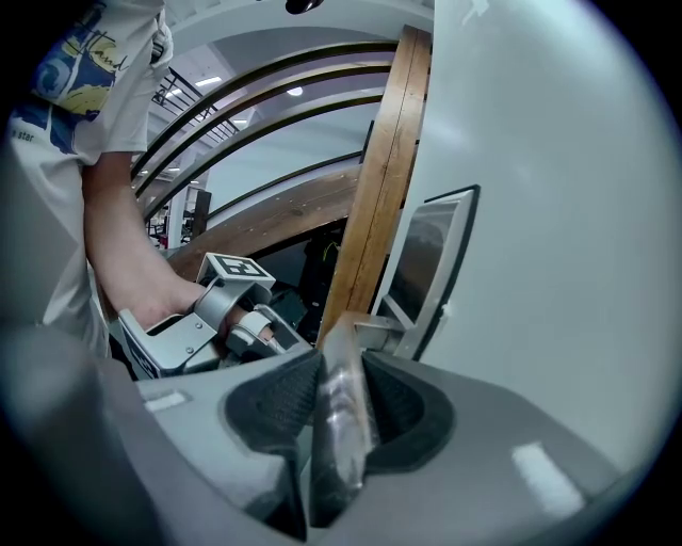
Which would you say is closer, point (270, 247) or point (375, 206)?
point (375, 206)

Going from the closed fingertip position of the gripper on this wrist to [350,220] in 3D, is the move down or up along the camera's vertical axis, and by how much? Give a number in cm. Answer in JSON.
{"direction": "up", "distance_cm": 21.3}

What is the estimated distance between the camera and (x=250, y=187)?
5.482 feet

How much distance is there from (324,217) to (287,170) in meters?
1.53

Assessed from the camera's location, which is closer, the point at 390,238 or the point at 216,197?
the point at 390,238

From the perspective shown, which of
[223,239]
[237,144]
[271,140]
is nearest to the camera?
[237,144]

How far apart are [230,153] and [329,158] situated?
4.824 ft

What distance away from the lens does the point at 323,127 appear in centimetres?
156.0

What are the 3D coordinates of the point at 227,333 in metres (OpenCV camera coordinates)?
(-0.096, 0.052, 0.114)

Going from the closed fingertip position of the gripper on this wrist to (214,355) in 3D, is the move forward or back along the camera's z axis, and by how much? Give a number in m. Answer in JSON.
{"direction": "back", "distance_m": 0.021}

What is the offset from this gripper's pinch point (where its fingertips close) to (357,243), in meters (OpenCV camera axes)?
(0.055, -0.141, 0.393)

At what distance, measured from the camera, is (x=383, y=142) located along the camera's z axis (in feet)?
1.40

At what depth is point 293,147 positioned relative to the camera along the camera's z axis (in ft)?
5.24

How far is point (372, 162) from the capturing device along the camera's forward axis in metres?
0.44

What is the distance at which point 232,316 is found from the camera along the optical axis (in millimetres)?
119

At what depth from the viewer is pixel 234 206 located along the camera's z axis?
1.68m

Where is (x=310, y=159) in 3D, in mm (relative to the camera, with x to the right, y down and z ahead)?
(-367, -1306, 1635)

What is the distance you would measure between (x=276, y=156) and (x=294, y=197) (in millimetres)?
1606

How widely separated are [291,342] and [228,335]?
0.05 m

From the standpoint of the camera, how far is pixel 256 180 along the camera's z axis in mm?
1659

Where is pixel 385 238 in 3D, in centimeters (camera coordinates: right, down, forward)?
(13.7, -10.6, 49.6)

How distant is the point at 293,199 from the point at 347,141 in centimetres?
163.4

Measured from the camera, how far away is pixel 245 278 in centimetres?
13.7

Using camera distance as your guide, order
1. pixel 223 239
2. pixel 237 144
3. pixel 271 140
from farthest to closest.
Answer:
pixel 271 140
pixel 223 239
pixel 237 144

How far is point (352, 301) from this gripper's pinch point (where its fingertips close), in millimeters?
440

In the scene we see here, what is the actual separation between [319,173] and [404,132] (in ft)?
4.93

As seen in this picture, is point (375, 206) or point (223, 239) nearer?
point (375, 206)
